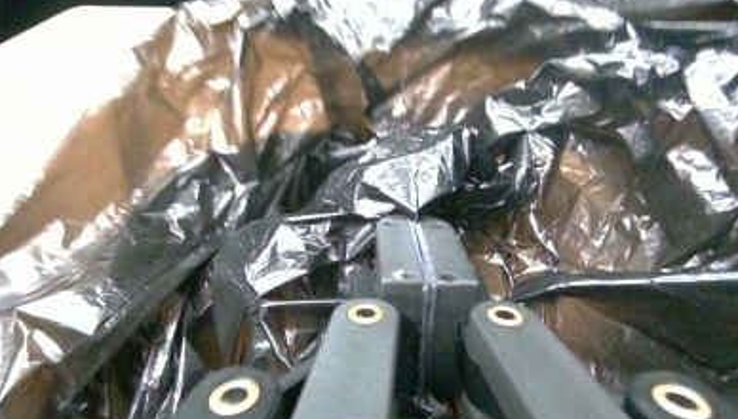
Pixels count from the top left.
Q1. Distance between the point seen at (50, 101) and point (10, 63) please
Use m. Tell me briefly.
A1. About 0.183 m, straight-line.

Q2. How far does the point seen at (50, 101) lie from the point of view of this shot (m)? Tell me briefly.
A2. Around 0.440 m.

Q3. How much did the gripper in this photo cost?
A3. I can't tell its price from a photo.

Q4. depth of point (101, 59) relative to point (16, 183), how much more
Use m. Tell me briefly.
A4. About 0.153 m.

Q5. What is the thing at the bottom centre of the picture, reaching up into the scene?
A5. A dark grey robot gripper

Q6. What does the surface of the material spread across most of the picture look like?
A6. It is shiny and crumpled, with lots of creases and bright reflections.

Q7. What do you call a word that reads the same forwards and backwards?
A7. It is called a palindrome.

